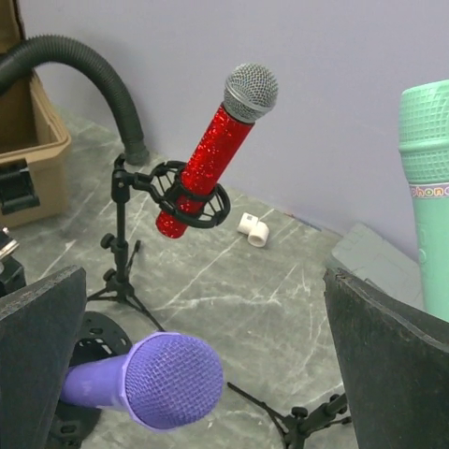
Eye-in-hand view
To grab the shock-mount stand at (303, 423), should the gripper move toward the left or right side of the image? right
If you ran np.fliplr on the photo, which side would the shock-mount stand at (303, 423) appear on, left or right? left
